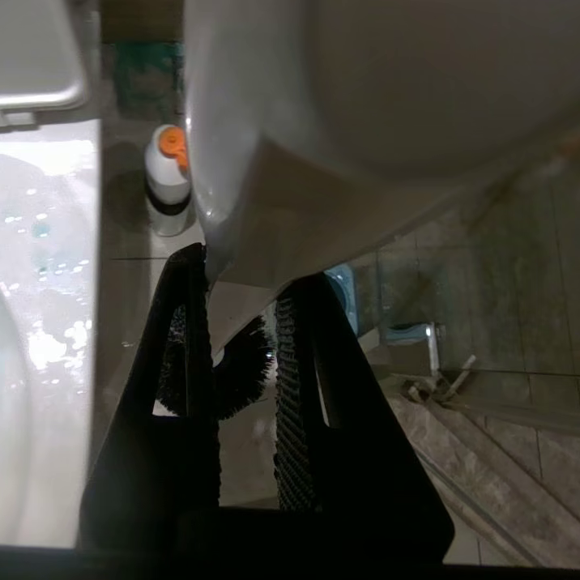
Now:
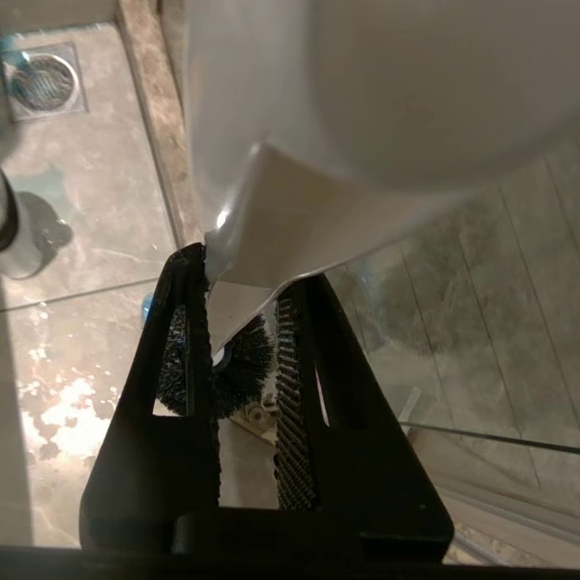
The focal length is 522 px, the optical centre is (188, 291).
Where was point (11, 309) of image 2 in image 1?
[154, 258]
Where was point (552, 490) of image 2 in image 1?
[548, 481]
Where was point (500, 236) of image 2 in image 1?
[549, 273]
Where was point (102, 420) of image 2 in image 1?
hidden
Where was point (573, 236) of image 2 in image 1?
out of view
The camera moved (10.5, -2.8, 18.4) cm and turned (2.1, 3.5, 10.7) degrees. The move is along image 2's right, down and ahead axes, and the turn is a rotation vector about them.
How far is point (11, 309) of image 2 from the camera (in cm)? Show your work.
Same point in image 1: (154, 258)
Lens distortion: small
Without the rotation = (154, 258) rotated by (-2.1, -3.5, -10.7) degrees = (118, 287)
Parallax in x = 118 - 11 = 107 px
Pixels from centre = 118 - 188 = -70 px
Depth = (focal length × move right - pixels from centre × move ahead) / parallax = (522 × 10.5 - (-70) × 18.4) / 107 = (5481 - (-1288)) / 107 = 6769 / 107 = 63.3 cm
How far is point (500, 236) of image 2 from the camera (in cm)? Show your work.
Same point in image 1: (549, 273)
Lens distortion: small
Without the rotation = (549, 273) rotated by (-2.1, -3.5, -10.7) degrees = (496, 231)
Parallax in y = 231 - 236 = -5 px, too small to triangulate
Estimated depth ≈ 70.8 cm
